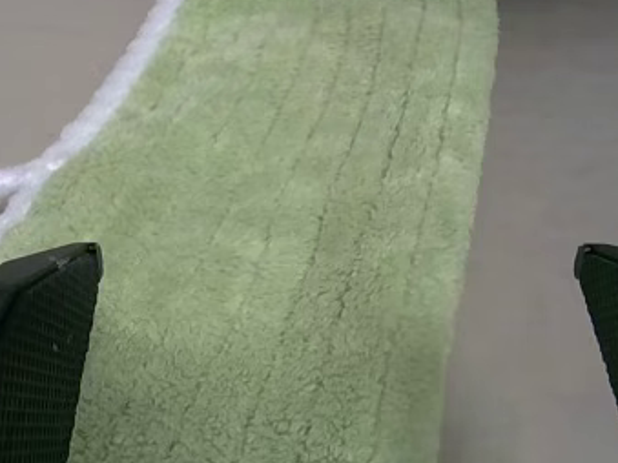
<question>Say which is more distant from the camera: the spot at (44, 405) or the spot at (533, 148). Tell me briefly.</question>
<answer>Looks like the spot at (533, 148).</answer>
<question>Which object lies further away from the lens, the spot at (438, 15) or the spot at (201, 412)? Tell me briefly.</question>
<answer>The more distant is the spot at (438, 15).</answer>
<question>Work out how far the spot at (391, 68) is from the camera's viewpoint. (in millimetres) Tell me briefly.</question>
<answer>214 millimetres, roughly.</answer>
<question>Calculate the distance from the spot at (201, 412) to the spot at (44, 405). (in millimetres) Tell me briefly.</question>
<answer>I get 44 millimetres.</answer>
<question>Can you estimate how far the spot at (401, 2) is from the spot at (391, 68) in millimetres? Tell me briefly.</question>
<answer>My estimate is 38 millimetres.</answer>
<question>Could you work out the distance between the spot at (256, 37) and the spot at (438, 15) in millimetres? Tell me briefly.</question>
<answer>Somewhere around 60 millimetres.</answer>
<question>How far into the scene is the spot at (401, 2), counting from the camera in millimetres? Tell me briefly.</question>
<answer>I'd say 238 millimetres.</answer>
